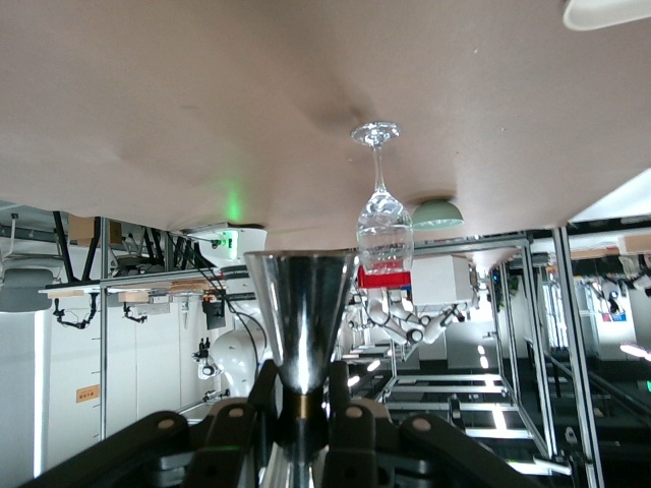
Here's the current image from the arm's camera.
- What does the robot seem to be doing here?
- It seems to be holding a metal jigger near a wine glass, perhaps to pour into it.
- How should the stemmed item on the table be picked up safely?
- Grip it gently and steadily, since it looks thin and easy to break.
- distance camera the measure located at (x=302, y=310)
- 13.0 centimeters
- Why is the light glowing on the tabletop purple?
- It's green, not purple.
